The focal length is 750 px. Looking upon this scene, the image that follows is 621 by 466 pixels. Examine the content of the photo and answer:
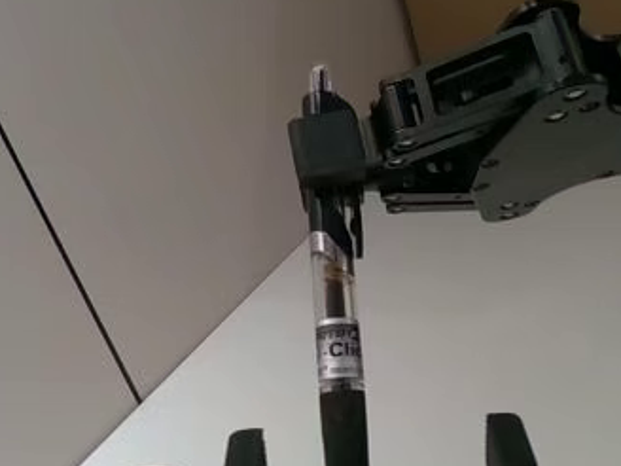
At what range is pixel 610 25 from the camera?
78.9 cm

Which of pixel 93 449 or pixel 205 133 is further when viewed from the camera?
pixel 205 133

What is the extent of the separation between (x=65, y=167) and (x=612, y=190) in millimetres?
496

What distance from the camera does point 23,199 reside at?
20.87 inches

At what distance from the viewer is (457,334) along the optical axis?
1.854 ft

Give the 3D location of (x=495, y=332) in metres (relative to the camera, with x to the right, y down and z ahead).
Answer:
(0.137, 0.074, 0.552)

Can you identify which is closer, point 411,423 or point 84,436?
point 411,423

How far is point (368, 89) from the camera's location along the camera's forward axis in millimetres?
889

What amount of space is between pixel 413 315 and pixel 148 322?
218 mm

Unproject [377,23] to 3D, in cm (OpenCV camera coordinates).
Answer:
(8.2, -25.6, 90.0)

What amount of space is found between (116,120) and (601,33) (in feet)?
1.746

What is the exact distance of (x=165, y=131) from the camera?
2.078 feet

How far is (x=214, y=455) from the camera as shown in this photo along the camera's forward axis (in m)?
0.525

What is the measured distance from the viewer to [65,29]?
55.2cm

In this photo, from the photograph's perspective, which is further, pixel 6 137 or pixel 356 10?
pixel 356 10

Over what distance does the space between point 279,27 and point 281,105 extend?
7.8cm

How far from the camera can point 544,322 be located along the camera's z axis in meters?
0.548

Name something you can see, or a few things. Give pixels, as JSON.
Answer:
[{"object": "black-and-clear ballpoint pen", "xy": [336, 408]}]
